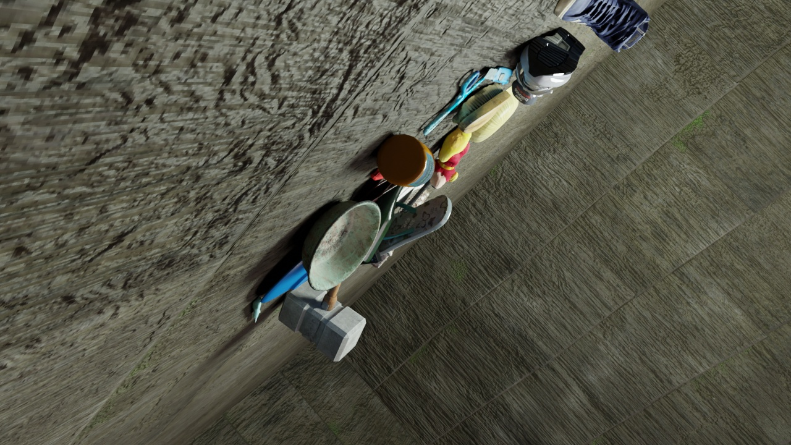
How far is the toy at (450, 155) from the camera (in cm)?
111.8
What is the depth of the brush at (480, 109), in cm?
95.2
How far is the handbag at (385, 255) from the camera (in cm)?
127.7
